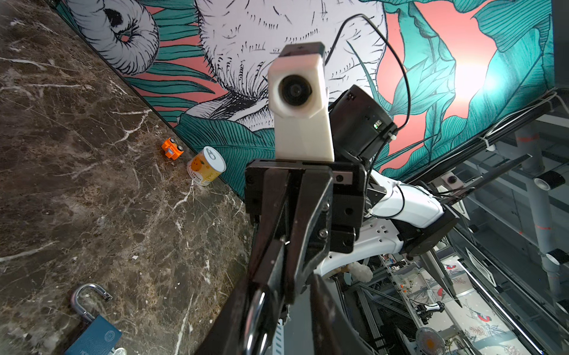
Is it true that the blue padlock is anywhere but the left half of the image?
no

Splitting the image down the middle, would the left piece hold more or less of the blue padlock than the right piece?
more

